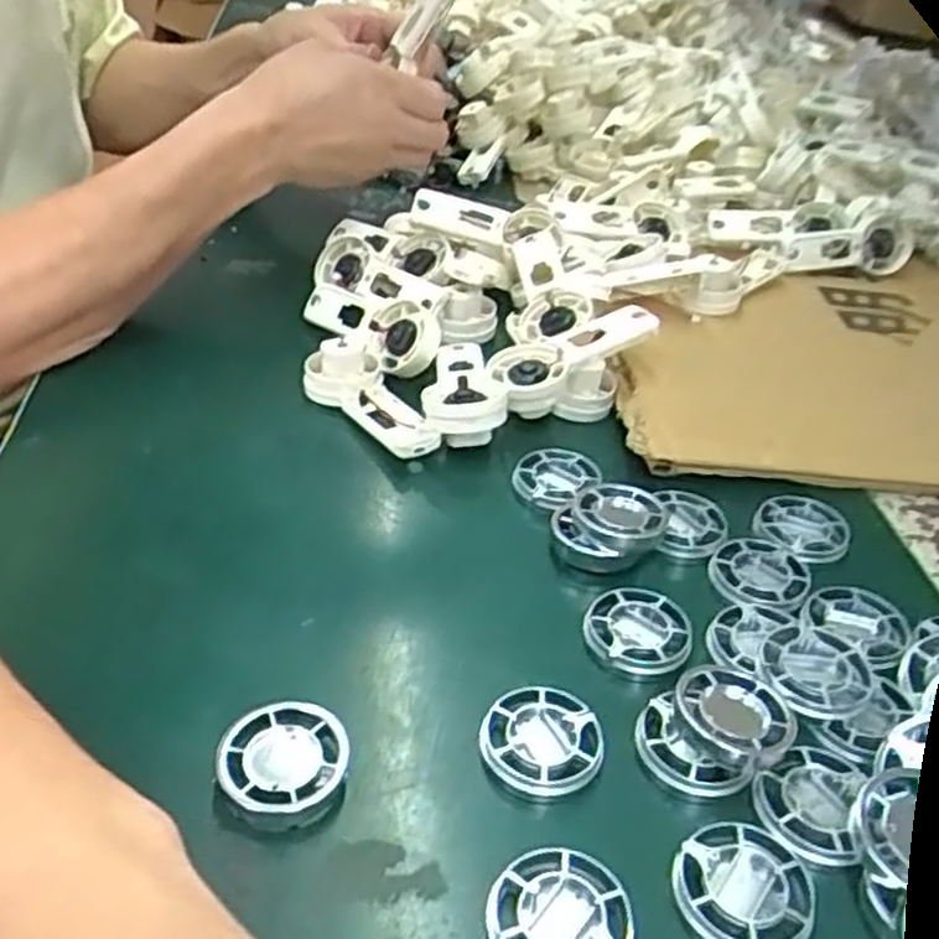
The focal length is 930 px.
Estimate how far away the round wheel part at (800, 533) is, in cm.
40.4
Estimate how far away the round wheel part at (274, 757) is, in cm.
29.2
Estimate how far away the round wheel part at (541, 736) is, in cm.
30.6
